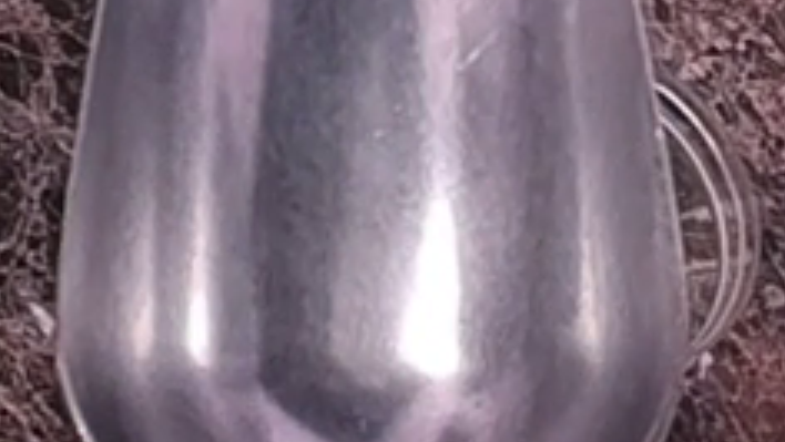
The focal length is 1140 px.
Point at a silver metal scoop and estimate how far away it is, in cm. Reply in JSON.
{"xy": [374, 310], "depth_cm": 10.3}
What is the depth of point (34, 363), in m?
0.25
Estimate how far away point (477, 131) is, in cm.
11.0
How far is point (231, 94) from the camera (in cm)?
11.1
